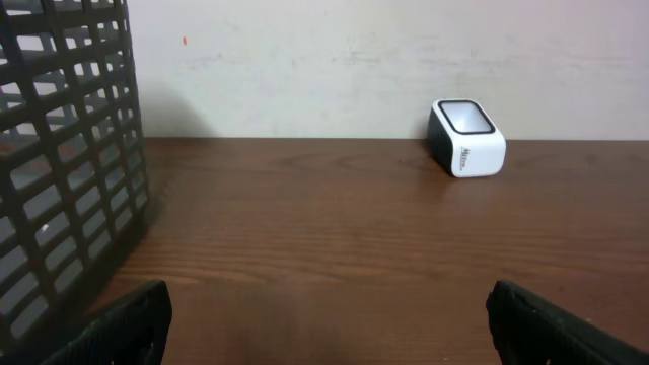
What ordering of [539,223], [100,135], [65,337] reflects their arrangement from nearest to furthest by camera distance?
1. [65,337]
2. [100,135]
3. [539,223]

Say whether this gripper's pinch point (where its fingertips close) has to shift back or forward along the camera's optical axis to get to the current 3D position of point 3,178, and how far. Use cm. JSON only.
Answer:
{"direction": "forward", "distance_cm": 9.1}

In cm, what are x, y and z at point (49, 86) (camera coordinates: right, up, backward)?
(-18.2, 6.3, -21.3)

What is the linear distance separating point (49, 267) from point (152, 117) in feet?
1.372

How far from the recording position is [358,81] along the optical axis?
1.891 feet

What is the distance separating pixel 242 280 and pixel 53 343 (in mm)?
266

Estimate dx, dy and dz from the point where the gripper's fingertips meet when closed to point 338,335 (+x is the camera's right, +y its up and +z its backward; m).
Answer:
(0.010, -0.092, -0.176)

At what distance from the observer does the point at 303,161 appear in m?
0.539

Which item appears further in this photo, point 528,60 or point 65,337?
point 528,60

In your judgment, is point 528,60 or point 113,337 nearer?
point 113,337

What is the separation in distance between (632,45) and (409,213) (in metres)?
0.528

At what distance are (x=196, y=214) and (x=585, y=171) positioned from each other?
0.604 m

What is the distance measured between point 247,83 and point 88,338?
550mm

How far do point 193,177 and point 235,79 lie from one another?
0.193 m

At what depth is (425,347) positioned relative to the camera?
0.867 ft

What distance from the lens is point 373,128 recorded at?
62.2 centimetres

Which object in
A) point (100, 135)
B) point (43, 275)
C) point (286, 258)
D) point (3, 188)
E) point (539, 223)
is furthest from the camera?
point (539, 223)

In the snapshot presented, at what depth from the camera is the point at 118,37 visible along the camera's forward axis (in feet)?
0.925

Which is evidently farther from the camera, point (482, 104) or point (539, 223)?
point (482, 104)

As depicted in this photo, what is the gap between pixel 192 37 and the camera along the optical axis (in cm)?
52.8

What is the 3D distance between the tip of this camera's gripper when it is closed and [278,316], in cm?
21.0

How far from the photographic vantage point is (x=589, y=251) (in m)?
0.367

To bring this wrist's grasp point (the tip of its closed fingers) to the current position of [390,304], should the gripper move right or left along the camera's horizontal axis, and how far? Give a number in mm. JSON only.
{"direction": "right", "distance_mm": 59}

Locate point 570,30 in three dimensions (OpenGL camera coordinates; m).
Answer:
(0.410, 0.257, -0.549)

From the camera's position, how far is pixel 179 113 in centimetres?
59.1

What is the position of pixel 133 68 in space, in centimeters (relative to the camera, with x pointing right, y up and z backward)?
(-18.5, 10.9, -31.1)

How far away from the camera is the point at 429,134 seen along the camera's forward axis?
0.572 metres
